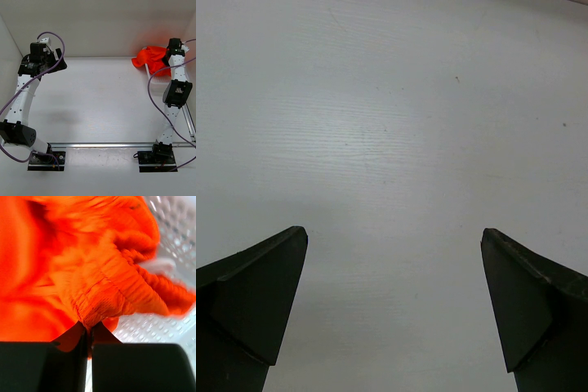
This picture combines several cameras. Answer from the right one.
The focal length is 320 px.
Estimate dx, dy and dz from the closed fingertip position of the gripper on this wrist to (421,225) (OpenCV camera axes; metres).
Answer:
(0.042, 0.025, 0.313)

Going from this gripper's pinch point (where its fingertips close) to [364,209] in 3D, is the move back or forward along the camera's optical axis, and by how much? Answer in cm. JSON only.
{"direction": "forward", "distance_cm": 29.5}

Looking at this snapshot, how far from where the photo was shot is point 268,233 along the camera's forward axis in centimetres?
41.5

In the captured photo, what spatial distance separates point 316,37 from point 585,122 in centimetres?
45.9

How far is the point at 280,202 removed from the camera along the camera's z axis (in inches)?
16.49

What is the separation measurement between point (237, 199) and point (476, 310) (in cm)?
37.1

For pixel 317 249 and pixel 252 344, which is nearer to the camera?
pixel 252 344

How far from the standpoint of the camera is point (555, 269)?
9.2 cm

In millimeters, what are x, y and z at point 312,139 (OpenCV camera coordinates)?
(-105, -75, 431)

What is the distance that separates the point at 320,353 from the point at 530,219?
1.217 ft

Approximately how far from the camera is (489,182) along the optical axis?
492mm

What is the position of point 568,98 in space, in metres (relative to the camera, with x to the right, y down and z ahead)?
(0.302, -0.165, 0.533)

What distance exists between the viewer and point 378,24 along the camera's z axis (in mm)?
457

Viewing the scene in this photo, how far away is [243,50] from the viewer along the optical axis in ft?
1.36

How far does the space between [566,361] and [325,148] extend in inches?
15.69

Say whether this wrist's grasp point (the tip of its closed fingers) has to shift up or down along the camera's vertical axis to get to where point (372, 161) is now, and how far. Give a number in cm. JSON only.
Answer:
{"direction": "up", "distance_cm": 6.6}

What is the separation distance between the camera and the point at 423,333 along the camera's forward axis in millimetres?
460

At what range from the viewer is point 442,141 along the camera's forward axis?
475mm

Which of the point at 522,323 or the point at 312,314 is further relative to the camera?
the point at 312,314

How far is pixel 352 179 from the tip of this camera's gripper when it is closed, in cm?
30.0

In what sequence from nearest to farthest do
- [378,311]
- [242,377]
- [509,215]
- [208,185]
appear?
[242,377] < [208,185] < [378,311] < [509,215]

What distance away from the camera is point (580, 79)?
54.0 centimetres

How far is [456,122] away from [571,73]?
240mm

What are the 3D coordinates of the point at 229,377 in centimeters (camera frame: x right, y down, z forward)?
(-4.5, 5.0, 8.9)

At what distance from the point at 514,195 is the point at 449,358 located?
10.58 inches

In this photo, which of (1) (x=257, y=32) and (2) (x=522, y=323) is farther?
(1) (x=257, y=32)

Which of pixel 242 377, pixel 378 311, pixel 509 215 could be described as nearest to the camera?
pixel 242 377
